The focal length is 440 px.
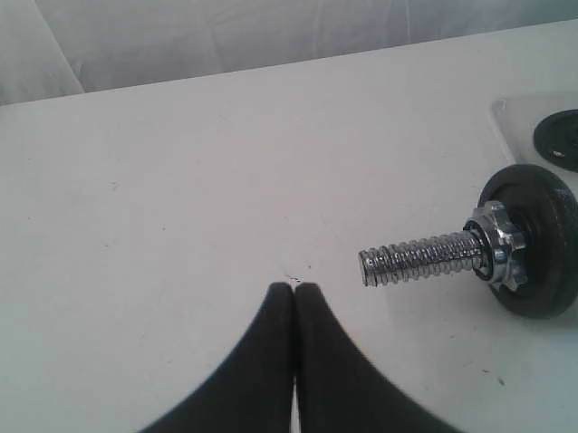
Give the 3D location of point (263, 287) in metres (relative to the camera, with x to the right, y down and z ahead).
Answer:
(-0.019, 0.054, 0.339)

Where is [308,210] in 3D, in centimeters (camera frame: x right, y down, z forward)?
(1.8, -0.5, 40.1)

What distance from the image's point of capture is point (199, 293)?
34.5 centimetres

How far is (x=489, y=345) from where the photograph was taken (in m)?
0.275

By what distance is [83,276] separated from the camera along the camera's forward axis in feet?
1.251

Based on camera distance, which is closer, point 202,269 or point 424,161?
point 202,269

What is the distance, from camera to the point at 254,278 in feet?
1.141

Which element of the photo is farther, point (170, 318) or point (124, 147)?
point (124, 147)

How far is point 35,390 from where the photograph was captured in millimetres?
305

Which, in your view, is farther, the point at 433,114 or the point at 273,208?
the point at 433,114

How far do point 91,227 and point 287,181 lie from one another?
0.640ft

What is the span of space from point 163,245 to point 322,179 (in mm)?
161

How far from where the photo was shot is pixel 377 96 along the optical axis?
54.9cm

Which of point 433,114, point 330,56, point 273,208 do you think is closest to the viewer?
point 273,208

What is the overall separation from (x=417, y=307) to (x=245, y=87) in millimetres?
444

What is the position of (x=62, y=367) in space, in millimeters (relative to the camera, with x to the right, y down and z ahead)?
(-156, 104, 315)

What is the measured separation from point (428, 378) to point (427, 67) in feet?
1.460

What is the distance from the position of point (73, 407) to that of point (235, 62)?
1.900 feet

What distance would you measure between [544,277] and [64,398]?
30.0 cm

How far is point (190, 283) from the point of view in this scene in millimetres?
355

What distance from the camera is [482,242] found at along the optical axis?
271 mm

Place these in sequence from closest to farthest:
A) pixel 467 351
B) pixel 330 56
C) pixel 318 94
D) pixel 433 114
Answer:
pixel 467 351
pixel 433 114
pixel 318 94
pixel 330 56

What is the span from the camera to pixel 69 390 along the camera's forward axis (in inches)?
11.84
